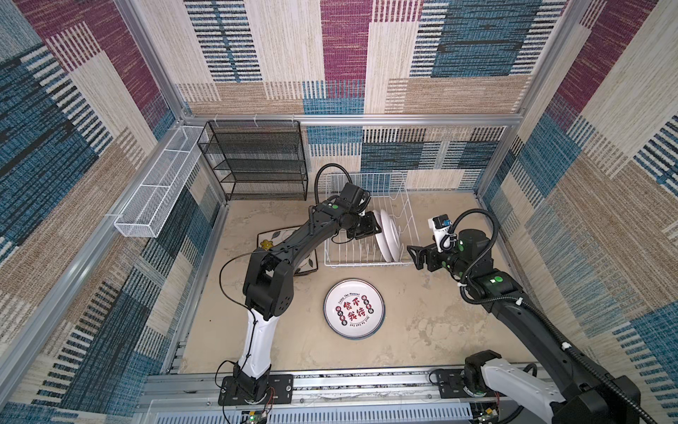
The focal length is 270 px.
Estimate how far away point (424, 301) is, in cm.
91.4
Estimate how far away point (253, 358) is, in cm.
61.1
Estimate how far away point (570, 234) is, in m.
0.78
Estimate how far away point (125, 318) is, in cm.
70.3
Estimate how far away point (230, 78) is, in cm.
85.2
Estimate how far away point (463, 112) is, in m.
0.97
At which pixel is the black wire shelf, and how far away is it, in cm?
(251, 159), 111.2 cm
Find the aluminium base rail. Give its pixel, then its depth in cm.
(397, 397), 74.1 cm
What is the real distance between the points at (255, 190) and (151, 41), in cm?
62.0
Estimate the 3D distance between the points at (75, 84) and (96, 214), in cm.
28.1
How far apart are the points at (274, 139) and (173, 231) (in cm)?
48.5
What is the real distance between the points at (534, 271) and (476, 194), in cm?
42.9
